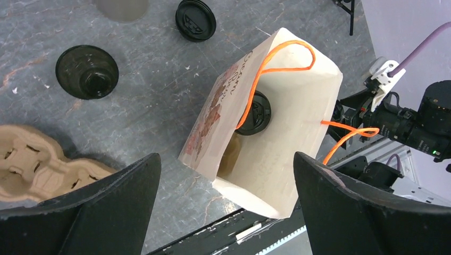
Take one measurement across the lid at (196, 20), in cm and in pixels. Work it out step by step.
True span ≈ 9.2 cm
Opposite edges: (175, 20), (215, 20)
Span in the image = 215 − 175 = 40 px
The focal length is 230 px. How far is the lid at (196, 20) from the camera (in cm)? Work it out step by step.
Distance from the camera = focal length × true span / span in the image = 230 × 9.2 / 40 = 52.9 cm
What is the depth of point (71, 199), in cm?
7.7
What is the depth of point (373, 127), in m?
0.403
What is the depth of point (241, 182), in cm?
43.6
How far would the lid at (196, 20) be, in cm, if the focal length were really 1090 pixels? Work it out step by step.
Distance from the camera = focal length × true span / span in the image = 1090 × 9.2 / 40 = 250.7 cm
